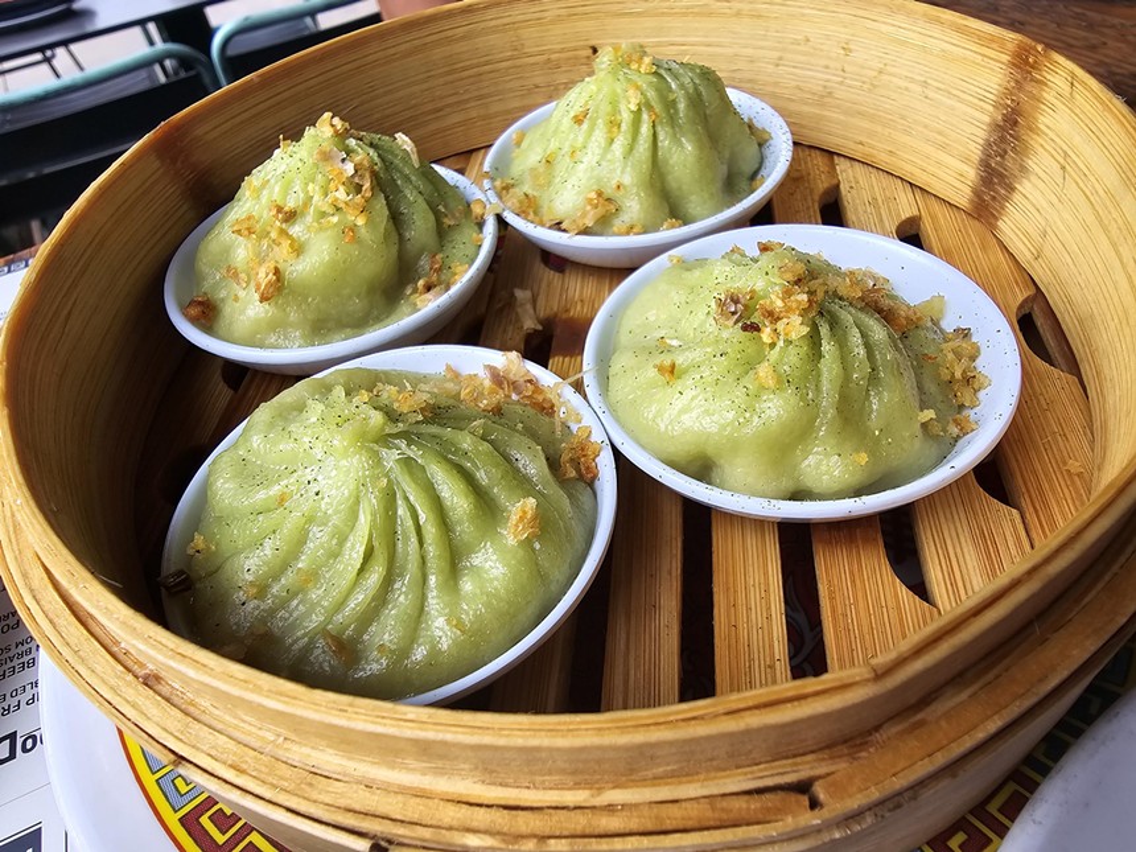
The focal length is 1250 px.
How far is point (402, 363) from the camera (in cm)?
21.6
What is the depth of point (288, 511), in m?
0.185
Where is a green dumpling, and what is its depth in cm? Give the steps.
Pixel: (390, 529)
Endpoints: (192, 596), (596, 453)
Size in the image = √((596 - 192)² + (596 - 453)²) = 429 px
True size ≈ 6.3 cm
Depth = focal length · true size / size in the image = 1250 · 6.3 / 429 = 18.4 cm
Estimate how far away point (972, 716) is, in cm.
14.9
